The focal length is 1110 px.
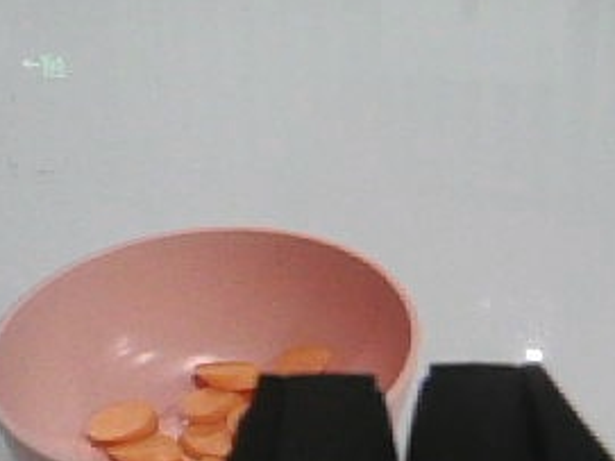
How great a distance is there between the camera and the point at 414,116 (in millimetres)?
645

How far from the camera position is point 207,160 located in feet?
1.981

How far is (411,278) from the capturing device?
0.491 m

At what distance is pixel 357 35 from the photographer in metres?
0.766

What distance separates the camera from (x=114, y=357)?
41.6 cm

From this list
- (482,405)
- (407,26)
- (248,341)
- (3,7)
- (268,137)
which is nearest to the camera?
(482,405)

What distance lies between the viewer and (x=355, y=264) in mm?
414

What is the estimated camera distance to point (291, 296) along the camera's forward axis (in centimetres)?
42.6

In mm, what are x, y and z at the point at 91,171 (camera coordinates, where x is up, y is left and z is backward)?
(32, 114, -598)

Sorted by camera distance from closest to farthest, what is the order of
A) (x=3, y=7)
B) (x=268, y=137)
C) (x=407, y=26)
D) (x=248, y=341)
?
(x=248, y=341) < (x=268, y=137) < (x=407, y=26) < (x=3, y=7)

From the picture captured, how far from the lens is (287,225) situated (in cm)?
53.9

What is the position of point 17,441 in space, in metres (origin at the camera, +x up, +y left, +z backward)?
(-0.059, 0.081, -0.327)

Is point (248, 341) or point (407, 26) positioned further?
point (407, 26)

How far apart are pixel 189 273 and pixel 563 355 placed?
5.90 inches

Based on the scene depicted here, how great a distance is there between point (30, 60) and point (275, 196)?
26.0 cm

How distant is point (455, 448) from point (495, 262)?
40.5cm

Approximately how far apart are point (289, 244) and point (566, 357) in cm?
11.8

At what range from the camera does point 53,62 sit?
2.415 ft

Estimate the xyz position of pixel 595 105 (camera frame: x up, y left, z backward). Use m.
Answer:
(0.074, -0.172, -0.649)

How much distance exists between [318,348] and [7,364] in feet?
0.364

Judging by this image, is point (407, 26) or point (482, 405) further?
point (407, 26)
